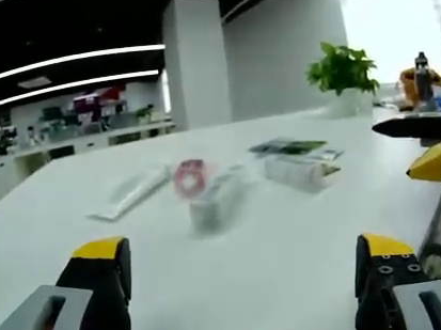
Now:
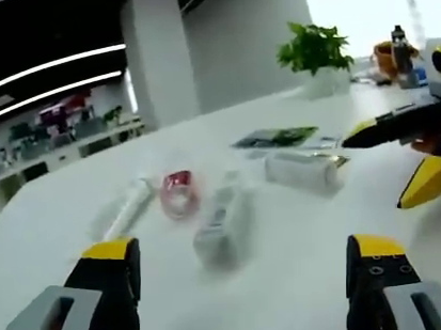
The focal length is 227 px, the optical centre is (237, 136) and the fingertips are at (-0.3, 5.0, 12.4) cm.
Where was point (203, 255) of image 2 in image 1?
[194, 217]
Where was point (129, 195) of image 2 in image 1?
[147, 176]
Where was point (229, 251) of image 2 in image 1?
[215, 217]
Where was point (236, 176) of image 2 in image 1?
[239, 169]
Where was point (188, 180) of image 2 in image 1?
[199, 167]
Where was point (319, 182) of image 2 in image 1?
[305, 180]
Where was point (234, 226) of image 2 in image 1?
[224, 200]
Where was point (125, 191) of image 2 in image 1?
[144, 171]
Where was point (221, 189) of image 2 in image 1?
[223, 174]
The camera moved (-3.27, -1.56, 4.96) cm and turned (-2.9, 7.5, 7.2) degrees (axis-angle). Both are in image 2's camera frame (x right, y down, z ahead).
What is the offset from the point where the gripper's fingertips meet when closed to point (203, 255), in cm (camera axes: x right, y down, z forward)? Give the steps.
In image 1: (194, 217)
Lens distortion: too large to triangulate
Depth by eye: about 15.2 cm
Right of the camera: about -2.6 cm
Down from the camera: about 8.9 cm
Offset = (right, down, depth) - fingertips = (-2.6, 8.9, 15.2) - (-0.3, 5.0, 12.4) = (-2.3, 3.9, 2.8) cm
If I closed now, would that point be between the fingertips? no
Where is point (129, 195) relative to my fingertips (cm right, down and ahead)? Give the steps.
In image 1: (147, 176)
Lens distortion: too large to triangulate
Depth by eye: about 26.7 cm
Right of the camera: about -14.2 cm
Down from the camera: about 7.8 cm
Offset = (right, down, depth) - fingertips = (-14.2, 7.8, 26.7) - (-0.3, 5.0, 12.4) = (-13.9, 2.8, 14.3) cm
If I closed now, would that point be between the fingertips? no
